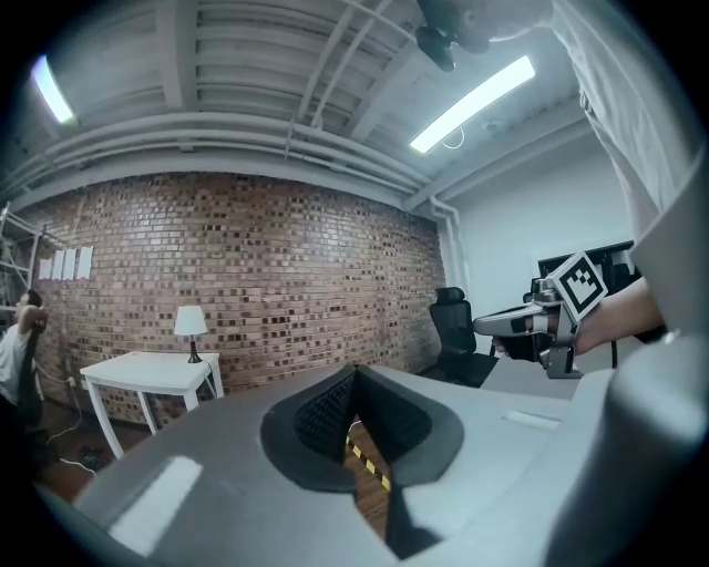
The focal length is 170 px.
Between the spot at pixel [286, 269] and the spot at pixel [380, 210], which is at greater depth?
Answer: the spot at pixel [380, 210]
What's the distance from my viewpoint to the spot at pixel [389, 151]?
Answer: approx. 1.81 metres
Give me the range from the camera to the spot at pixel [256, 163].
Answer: approx. 1.34 metres
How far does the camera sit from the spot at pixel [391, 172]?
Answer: approx. 1.72 metres
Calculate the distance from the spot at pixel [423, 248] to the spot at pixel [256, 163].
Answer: approx. 2.39 metres
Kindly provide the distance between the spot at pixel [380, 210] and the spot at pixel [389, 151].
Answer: approx. 0.82 metres
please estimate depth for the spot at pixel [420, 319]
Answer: approx. 2.12 metres
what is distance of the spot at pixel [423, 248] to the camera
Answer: approx. 2.37 metres
